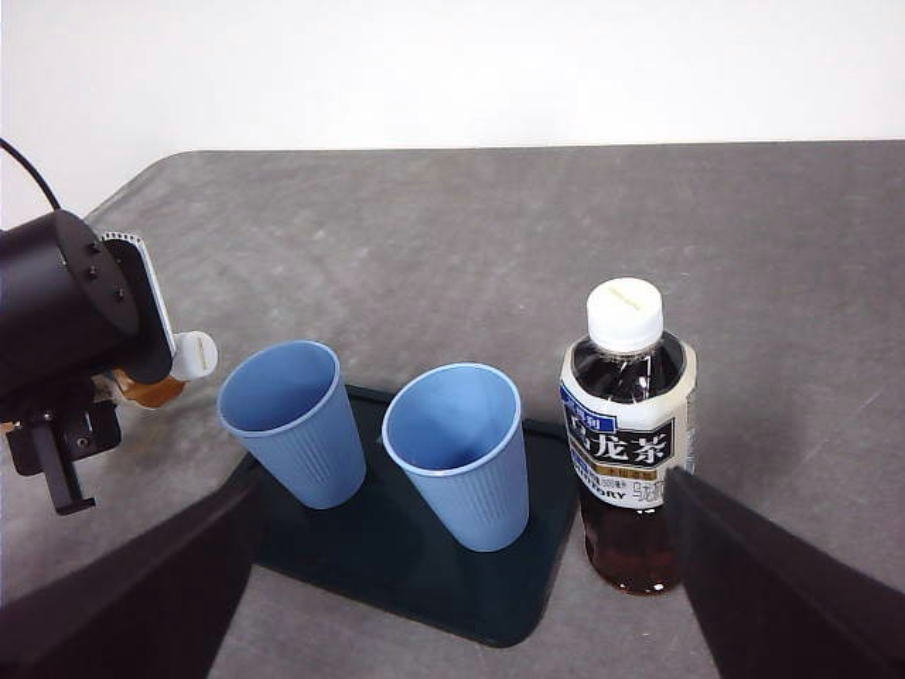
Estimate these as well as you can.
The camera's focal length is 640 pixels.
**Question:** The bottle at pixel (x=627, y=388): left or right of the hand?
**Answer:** right

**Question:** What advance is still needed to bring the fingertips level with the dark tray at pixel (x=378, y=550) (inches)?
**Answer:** about 9.7 inches

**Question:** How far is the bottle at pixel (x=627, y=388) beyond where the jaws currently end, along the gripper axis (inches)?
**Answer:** about 5.5 inches

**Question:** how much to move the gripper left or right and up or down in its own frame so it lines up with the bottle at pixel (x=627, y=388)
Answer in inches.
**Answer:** right by 2.7 inches, down by 1.8 inches

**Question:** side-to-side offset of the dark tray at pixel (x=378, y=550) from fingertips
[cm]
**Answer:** left by 5.8 centimetres

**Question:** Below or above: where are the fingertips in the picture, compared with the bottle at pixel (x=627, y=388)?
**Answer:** below

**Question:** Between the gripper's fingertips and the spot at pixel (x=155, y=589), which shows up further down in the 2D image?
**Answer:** the spot at pixel (x=155, y=589)

